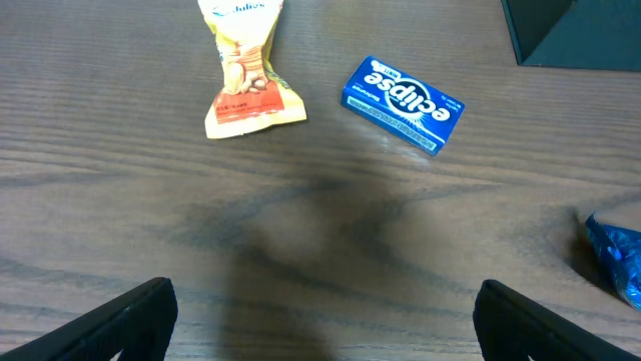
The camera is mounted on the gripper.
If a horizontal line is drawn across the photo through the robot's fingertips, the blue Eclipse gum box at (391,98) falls above it.
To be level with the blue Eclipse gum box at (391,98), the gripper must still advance 14.7 centimetres.
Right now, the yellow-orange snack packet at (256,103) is 14.8 centimetres from the gripper tips.
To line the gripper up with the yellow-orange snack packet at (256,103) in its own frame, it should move 4.2 centimetres left and 2.4 centimetres up.
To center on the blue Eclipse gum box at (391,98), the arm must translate right.
